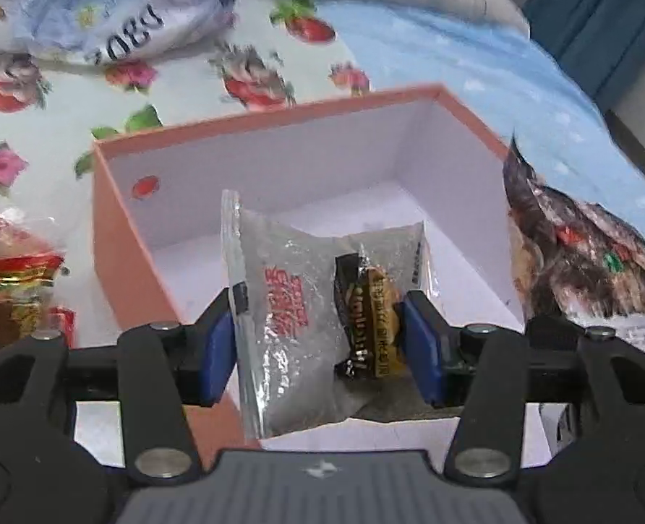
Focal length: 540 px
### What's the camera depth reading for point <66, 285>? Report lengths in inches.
Somewhere near 13.7 inches.

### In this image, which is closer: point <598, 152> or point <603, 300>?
That's point <603, 300>.

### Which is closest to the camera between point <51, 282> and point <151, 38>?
The nearer one is point <51, 282>.

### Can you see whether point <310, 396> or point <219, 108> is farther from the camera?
Point <219, 108> is further away.

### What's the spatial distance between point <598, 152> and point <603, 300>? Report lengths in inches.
Estimated: 25.9 inches.

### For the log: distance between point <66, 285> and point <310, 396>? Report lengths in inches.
10.7 inches or so.

